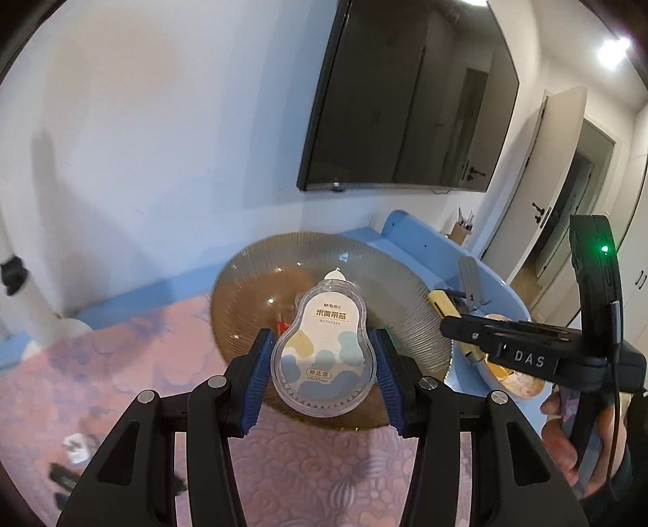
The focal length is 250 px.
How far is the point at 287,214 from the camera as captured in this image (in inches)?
16.33

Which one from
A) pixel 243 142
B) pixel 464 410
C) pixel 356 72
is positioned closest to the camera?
pixel 464 410

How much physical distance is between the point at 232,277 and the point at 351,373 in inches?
7.37

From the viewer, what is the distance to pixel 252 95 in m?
0.248

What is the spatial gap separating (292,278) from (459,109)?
479 millimetres

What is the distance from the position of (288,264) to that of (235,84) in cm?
23.8

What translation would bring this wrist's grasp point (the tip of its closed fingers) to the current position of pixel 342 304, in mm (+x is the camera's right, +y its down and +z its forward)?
(12, -16, 6)

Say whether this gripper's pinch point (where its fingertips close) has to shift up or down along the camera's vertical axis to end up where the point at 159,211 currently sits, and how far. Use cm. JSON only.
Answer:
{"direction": "up", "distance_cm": 10.9}

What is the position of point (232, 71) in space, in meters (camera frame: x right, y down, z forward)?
(-0.104, -0.234, 0.209)

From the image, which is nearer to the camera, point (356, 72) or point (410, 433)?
point (410, 433)

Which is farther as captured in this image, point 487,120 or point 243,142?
point 487,120

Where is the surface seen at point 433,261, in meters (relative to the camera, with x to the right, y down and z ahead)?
(0.251, -0.020, 0.515)

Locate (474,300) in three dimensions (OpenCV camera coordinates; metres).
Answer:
(0.262, 0.053, 0.365)

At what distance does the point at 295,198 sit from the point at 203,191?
16.3 cm

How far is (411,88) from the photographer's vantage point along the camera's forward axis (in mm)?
269

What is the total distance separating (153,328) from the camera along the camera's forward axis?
0.236 meters

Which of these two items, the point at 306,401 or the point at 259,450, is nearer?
the point at 306,401

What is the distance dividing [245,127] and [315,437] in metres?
0.363

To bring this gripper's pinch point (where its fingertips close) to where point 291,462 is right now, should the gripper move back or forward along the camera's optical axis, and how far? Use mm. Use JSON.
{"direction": "forward", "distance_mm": 44}

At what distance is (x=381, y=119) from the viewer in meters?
0.273

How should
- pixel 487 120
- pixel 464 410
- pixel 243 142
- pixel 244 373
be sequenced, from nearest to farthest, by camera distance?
pixel 464 410
pixel 244 373
pixel 243 142
pixel 487 120

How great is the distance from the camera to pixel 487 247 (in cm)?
222.4

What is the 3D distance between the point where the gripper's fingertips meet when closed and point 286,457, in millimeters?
147

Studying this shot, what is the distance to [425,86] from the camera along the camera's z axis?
0.281 m

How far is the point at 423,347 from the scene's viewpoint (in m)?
0.272

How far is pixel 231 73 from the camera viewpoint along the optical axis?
0.688 feet

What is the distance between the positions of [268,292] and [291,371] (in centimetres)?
18.9
